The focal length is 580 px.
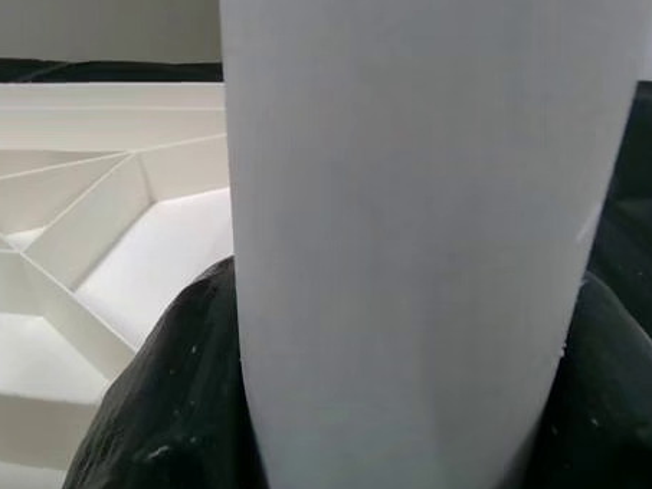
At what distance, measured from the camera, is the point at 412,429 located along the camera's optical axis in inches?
2.25

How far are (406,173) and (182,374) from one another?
3.1 cm

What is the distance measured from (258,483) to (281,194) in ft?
0.12

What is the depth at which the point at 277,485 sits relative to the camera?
0.07 m

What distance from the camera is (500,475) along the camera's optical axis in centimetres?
6.3

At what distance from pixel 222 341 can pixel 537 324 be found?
32 mm

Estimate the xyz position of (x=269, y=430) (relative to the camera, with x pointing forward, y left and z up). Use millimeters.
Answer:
(64, 6, -20)

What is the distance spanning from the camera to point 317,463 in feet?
0.20

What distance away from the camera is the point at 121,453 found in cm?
5.7

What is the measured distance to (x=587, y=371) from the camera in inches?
2.33

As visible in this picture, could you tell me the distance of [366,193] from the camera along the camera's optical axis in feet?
0.17

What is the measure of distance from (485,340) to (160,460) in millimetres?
32

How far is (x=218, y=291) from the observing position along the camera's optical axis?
0.233 ft

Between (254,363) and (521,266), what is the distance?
1.13 inches

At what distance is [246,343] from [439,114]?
0.03 m

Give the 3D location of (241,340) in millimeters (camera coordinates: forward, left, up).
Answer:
(64, 9, -10)

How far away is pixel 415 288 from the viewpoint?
0.172 ft

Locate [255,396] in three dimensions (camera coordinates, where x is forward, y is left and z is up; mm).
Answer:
(64, 8, -16)
